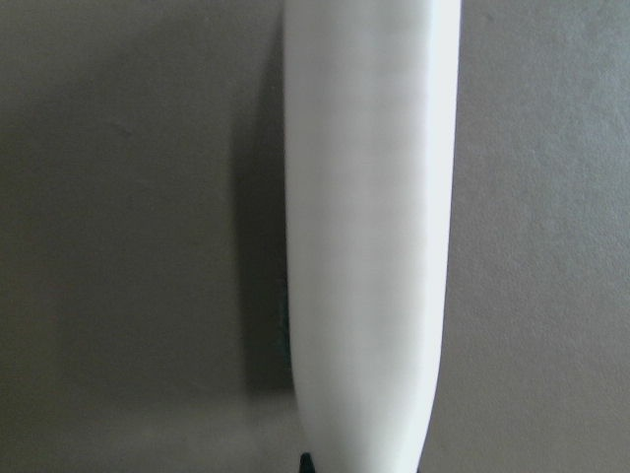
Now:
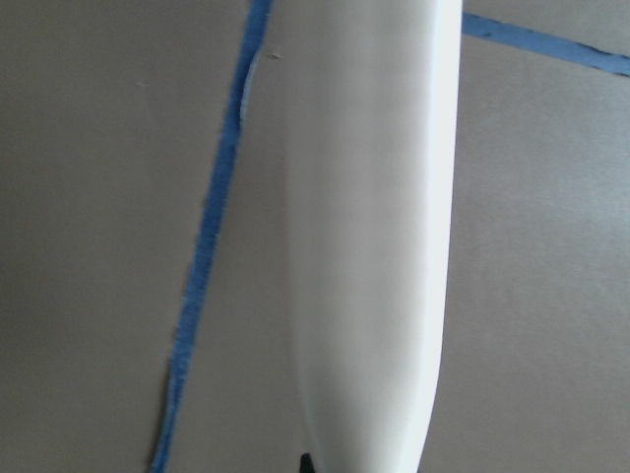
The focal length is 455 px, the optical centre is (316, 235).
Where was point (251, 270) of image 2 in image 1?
out of view
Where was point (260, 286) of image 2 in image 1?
out of view
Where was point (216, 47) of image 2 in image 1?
out of view
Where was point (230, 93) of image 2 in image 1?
out of view
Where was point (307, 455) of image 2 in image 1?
on the gripper
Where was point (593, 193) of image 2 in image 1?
out of view
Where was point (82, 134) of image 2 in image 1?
out of view
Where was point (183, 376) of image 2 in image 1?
out of view
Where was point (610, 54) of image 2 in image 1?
out of view
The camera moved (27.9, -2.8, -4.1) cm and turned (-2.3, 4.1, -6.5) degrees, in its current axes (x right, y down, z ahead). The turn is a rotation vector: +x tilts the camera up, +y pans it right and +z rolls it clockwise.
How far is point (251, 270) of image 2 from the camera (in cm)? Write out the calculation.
Match in image 1: out of view, so can't triangulate
Depth by eye: about 23.1 cm
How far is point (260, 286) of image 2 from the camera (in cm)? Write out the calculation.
Match in image 1: out of view, so can't triangulate
Depth by eye: about 23.2 cm
